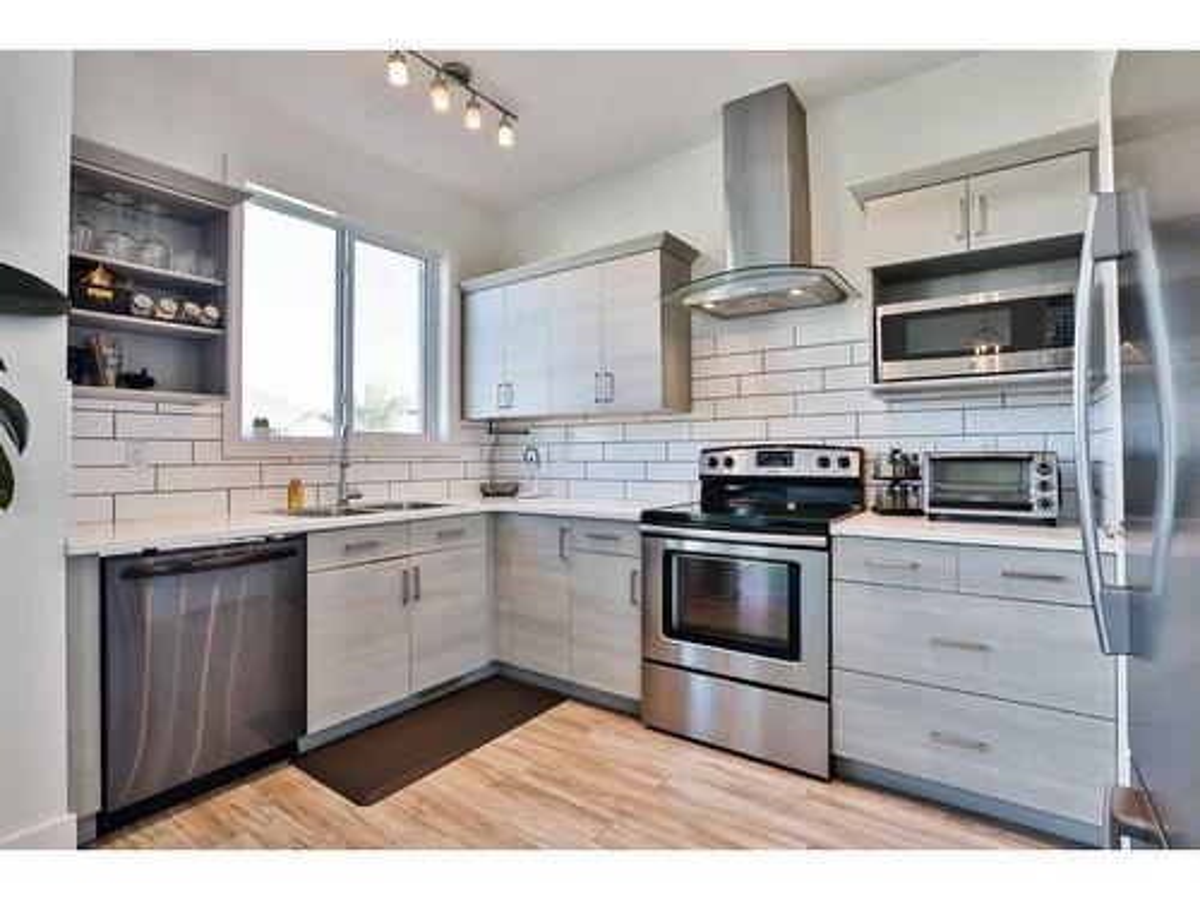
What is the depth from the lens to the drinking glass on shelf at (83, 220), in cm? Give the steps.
Edges: (82, 181), (81, 252)
Physical size across the view: about 25.7 cm
Apparent size = sqrt((82 - 81)^2 + (252 - 181)^2) = 71 px
Focal length: about 590 px
Depth = focal length * physical size / apparent size = 590 * 25.7 / 71 = 213.6 cm
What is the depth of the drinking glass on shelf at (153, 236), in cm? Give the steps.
Edges: (154, 204), (154, 267)
Physical size across the view: about 24.3 cm
Apparent size = 267 - 204 = 63 px
Depth = focal length * physical size / apparent size = 590 * 24.3 / 63 = 227.6 cm
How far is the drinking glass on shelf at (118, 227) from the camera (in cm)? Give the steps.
Edges: (124, 195), (114, 259)
Physical size across the view: about 23.8 cm
Apparent size = sqrt((124 - 114)^2 + (259 - 195)^2) = 65 px
Depth = focal length * physical size / apparent size = 590 * 23.8 / 65 = 216.0 cm
